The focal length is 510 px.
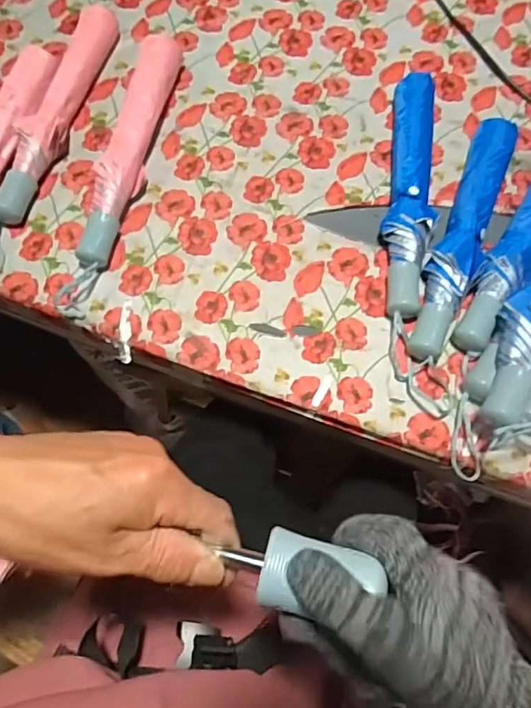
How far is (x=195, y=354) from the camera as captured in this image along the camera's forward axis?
588 millimetres

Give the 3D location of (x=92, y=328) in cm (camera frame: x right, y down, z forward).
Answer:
(-20.3, -3.1, 59.9)

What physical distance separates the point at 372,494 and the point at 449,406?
0.842 feet

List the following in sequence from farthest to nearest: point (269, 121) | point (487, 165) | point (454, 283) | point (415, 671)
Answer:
point (269, 121) → point (487, 165) → point (454, 283) → point (415, 671)

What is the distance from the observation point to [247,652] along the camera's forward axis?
0.386m

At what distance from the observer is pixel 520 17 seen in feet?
2.554

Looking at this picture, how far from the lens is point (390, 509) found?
76.0 centimetres

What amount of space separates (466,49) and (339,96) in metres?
0.217

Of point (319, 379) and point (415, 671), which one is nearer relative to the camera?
point (415, 671)

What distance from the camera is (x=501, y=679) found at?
0.775 feet

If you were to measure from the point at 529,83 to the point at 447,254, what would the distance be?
0.367 meters

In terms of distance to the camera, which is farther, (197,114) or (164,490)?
(197,114)

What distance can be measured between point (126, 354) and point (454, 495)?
0.907 meters

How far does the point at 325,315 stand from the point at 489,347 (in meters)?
0.185

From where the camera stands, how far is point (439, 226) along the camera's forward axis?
64.2 centimetres

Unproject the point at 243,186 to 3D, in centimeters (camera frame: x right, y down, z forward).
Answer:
(-3.0, -22.1, 67.2)

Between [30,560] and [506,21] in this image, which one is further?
[506,21]

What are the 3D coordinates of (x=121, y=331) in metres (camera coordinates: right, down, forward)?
(-0.170, -0.026, 0.598)

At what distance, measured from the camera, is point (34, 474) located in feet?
0.729

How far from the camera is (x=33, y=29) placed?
780 mm

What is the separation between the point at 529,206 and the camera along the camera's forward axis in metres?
0.624

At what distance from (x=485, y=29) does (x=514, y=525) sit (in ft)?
3.131

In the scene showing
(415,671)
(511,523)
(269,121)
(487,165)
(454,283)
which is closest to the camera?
(415,671)
